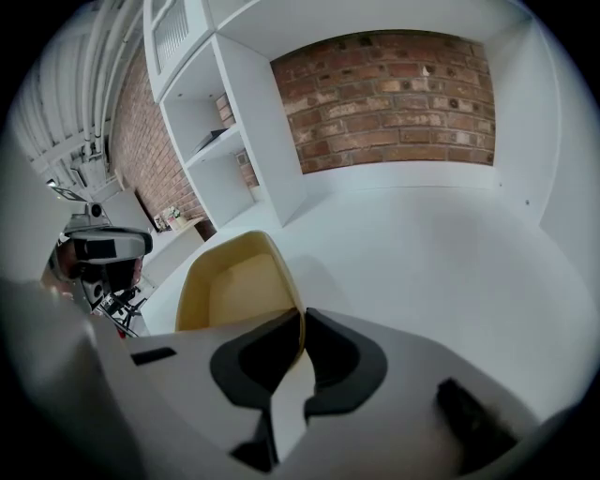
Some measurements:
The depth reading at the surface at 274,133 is 32.4 cm.
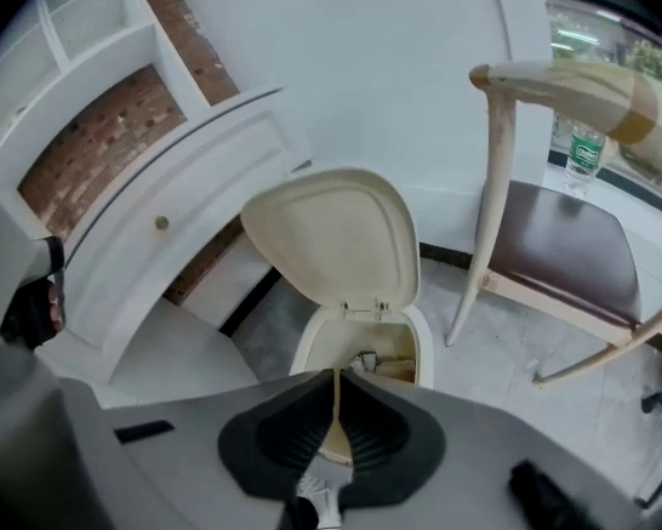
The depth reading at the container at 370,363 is 49.6 cm.
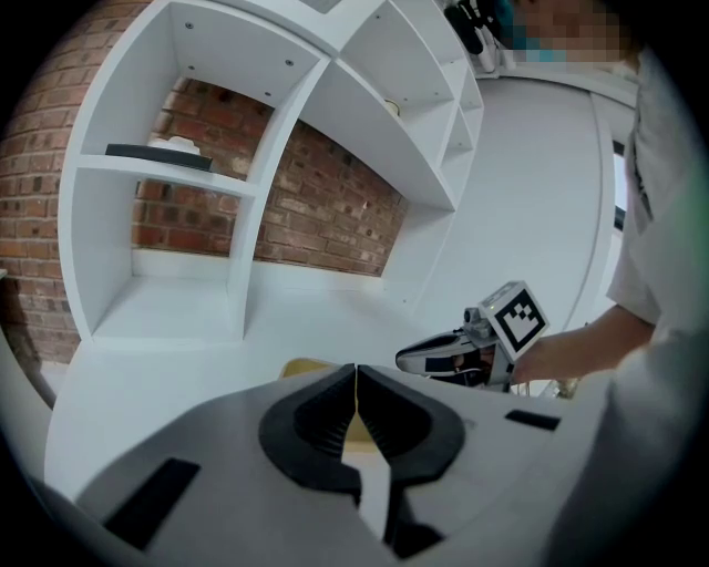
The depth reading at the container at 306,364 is 23.6 cm.
